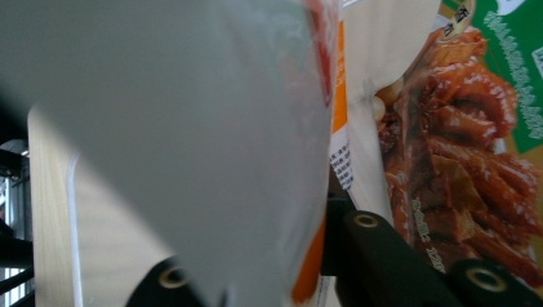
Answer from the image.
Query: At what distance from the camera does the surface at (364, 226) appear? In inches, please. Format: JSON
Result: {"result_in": 2.6}
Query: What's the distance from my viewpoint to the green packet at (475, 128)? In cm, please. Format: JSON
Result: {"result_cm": 11.7}
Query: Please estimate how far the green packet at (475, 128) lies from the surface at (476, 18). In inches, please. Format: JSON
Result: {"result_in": 2.0}
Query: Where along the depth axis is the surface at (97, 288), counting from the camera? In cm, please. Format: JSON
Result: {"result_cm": 23.2}
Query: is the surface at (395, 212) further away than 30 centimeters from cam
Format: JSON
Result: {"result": false}
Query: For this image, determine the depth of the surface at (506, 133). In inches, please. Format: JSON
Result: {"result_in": 4.1}
